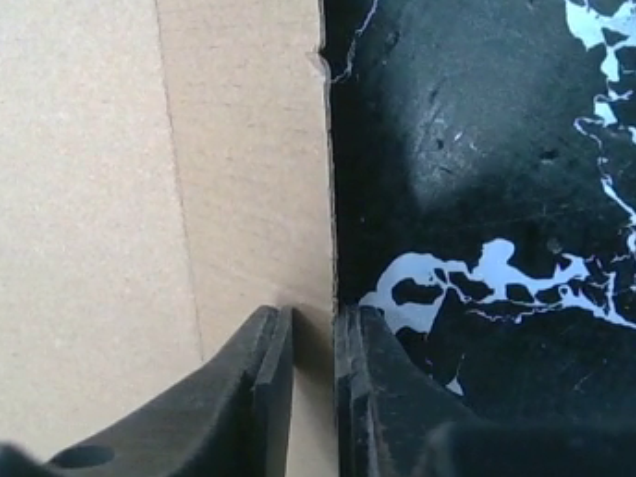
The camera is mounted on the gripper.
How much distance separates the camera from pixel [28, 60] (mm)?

~179mm.

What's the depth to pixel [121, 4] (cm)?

~16.6cm.

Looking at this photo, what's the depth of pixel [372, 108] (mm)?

~149mm.

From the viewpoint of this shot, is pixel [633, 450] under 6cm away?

Yes.

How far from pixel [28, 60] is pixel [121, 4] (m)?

~0.030m.

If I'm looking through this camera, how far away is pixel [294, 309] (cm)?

~15.9cm.

